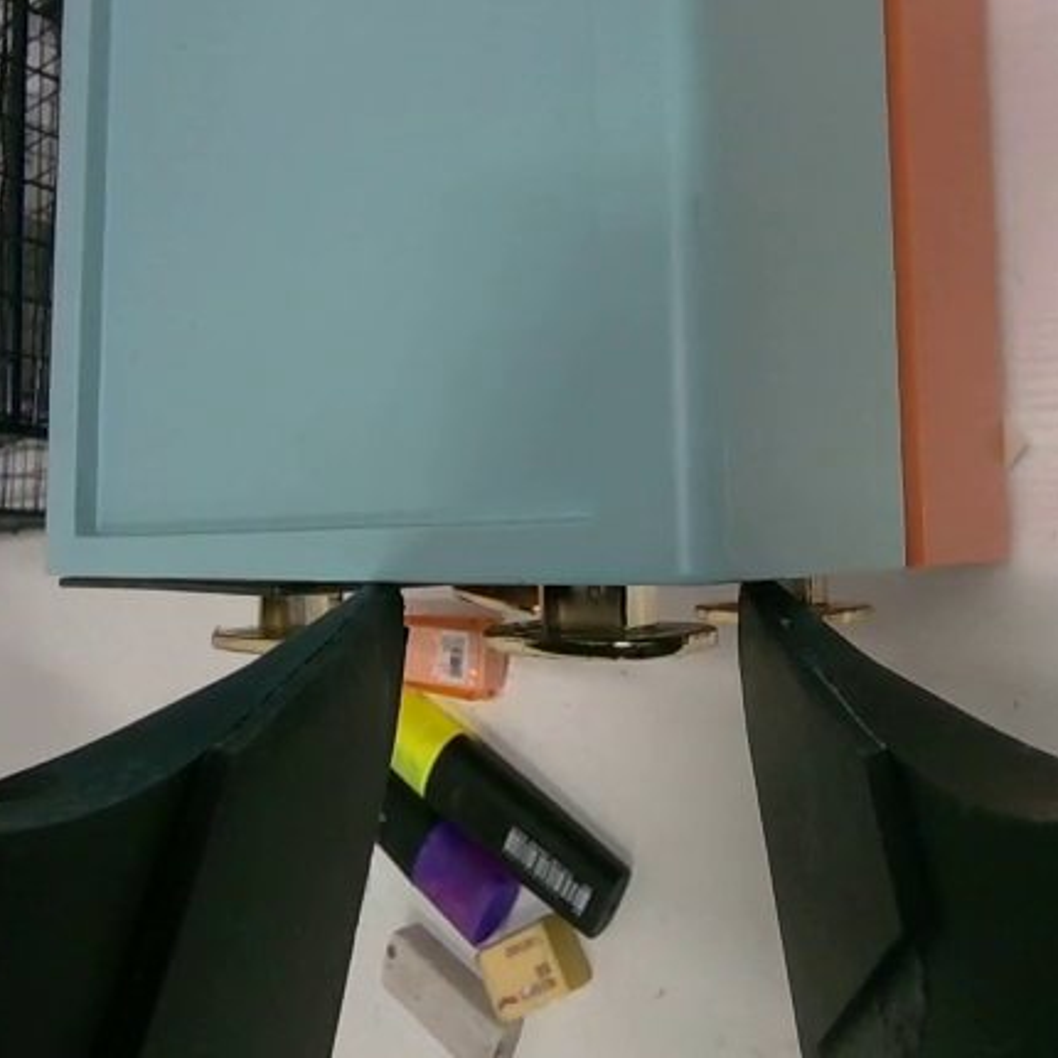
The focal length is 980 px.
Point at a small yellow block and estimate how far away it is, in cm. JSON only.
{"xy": [537, 965], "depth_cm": 29.3}
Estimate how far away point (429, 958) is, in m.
0.326
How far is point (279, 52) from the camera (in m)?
0.173
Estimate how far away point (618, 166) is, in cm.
12.3
